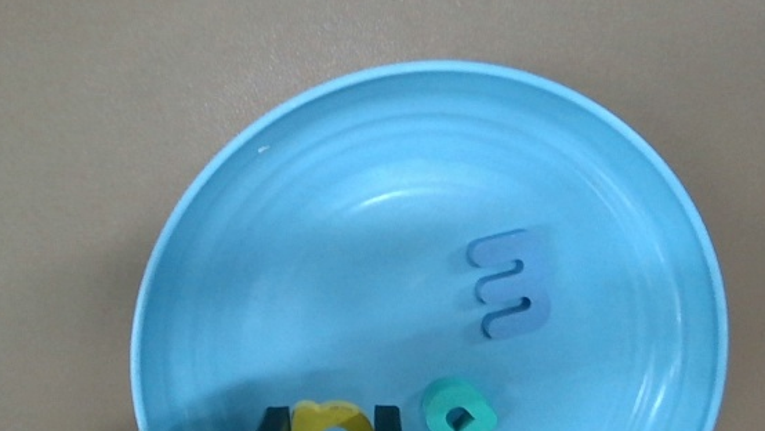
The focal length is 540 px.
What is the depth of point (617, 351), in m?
0.20
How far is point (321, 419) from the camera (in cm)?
15.0
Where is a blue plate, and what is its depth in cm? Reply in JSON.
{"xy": [311, 276], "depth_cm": 18.8}
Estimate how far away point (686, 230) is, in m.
0.18
